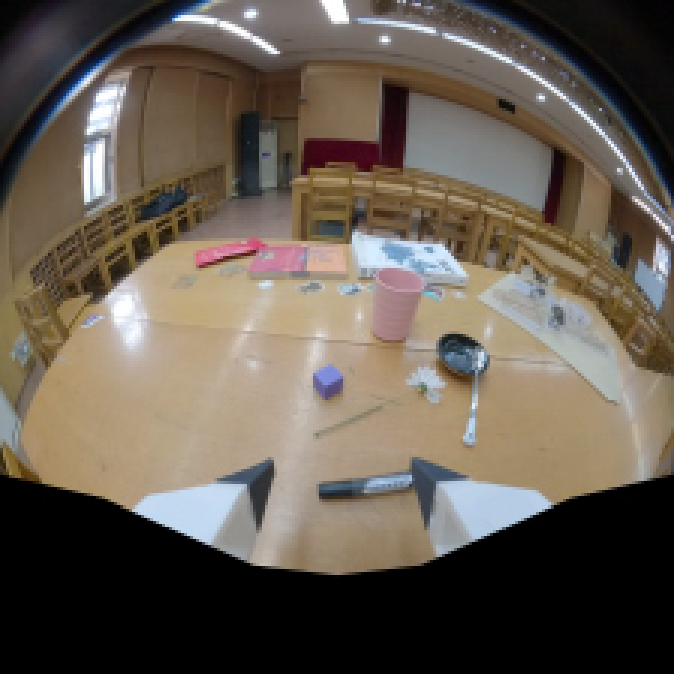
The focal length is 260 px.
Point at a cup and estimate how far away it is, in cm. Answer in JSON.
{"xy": [395, 290], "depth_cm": 37.0}
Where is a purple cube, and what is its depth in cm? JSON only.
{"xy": [329, 380], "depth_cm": 33.0}
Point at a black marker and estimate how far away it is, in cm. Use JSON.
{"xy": [401, 479], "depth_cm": 23.8}
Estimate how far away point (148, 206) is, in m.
2.360
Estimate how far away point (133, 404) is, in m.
0.295
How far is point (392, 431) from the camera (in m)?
0.308
